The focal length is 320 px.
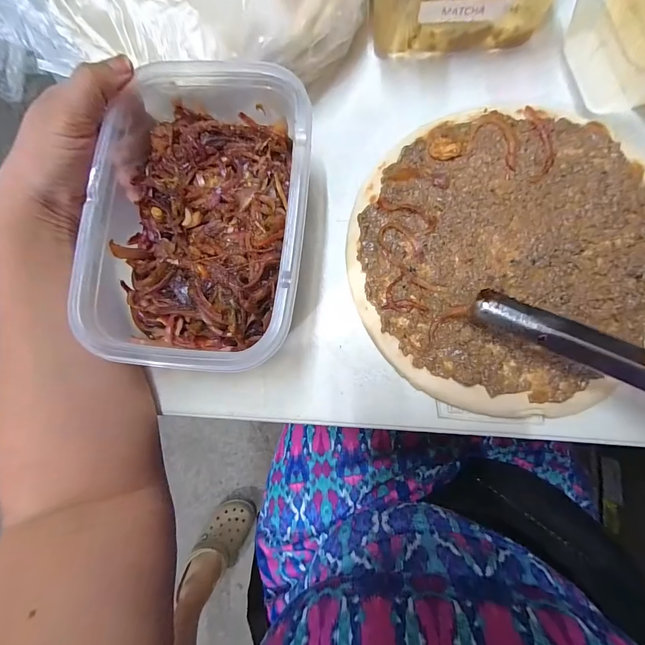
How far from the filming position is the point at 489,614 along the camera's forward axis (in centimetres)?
20.0

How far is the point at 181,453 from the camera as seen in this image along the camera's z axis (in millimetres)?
971

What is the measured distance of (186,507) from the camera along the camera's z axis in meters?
0.954

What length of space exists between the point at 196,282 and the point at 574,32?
0.361 m

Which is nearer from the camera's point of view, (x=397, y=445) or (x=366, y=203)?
(x=366, y=203)

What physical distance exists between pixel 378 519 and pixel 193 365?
0.253 m

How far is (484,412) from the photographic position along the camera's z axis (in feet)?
0.763

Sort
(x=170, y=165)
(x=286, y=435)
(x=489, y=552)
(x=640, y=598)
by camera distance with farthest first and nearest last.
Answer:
(x=640, y=598), (x=286, y=435), (x=489, y=552), (x=170, y=165)

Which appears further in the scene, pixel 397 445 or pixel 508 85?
pixel 397 445

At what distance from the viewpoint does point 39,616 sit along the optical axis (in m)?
0.159

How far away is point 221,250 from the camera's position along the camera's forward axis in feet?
0.733

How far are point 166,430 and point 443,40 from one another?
1.041m

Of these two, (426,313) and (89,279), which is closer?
(89,279)

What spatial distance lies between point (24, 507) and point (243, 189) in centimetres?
23.8

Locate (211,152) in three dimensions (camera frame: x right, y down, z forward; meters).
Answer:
(-0.085, -0.130, 0.251)

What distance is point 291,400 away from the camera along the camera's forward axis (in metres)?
0.246

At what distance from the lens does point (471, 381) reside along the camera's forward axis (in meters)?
0.230

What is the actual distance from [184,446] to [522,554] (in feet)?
3.046

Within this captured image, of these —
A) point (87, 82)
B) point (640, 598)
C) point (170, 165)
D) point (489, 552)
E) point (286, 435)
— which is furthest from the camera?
point (640, 598)

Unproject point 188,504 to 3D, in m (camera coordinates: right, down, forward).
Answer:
(-0.395, 0.540, 0.954)

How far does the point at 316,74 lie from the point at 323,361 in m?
0.250

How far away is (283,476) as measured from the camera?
1.358 ft

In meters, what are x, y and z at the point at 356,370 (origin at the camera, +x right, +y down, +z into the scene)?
(0.026, 0.037, 0.247)
